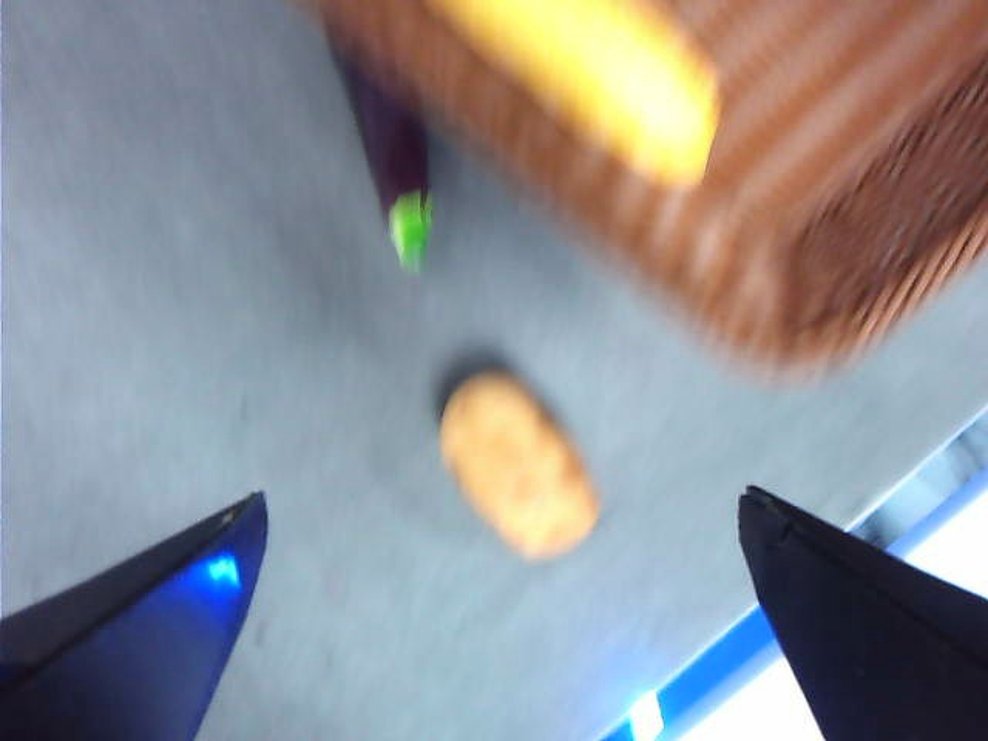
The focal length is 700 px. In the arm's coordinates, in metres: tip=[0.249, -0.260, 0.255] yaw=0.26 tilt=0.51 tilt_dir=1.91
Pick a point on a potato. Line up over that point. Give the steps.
Potato: at (517, 487)
Where the gripper would land: (525, 494)
Gap right in the picture ≈ -0.003 m
Gap up in the picture ≈ 0.004 m
Picture right, in the arm's axes = (cos(yaw), sin(yaw)) = (cos(0.26), sin(0.26)) = (0.966, 0.257)
Picture up, in the arm's axes = (-sin(yaw), cos(yaw)) = (-0.257, 0.966)
Move = gap right × picture right + gap up × picture up = -0.003 × (0.966, 0.257) + 0.004 × (-0.257, 0.966) = (-0.004, 0.003) m
Goal = tip + move = (0.249, -0.260) + (-0.004, 0.003) = (0.245, -0.257) m
Length of the move = √((-0.004)² + 0.003²) = 0.005 m
Lined up before moving (within 0.02 m)? 0.005 < 0.02, so yes
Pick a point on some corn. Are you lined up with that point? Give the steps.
Corn: at (595, 70)
Where the gripper would land: (525, 494)
Gap right in the picture ≈ 0.026 m
Gap up in the picture ≈ 0.135 m
Picture right, in the arm's axes = (cos(yaw), sin(yaw)) = (cos(0.26), sin(0.26)) = (0.966, 0.257)
Picture up, in the arm's axes = (-sin(yaw), cos(yaw)) = (-0.257, 0.966)
Move = gap right × picture right + gap up × picture up = 0.026 × (0.966, 0.257) + 0.135 × (-0.257, 0.966) = (-0.010, 0.137) m
Goal = tip + move = (0.249, -0.260) + (-0.010, 0.137) = (0.239, -0.123) m
Length of the move = √((-0.010)² + 0.137²) = 0.137 m
Lined up (within 0.02 m)? 0.137 ≥ 0.02, so no
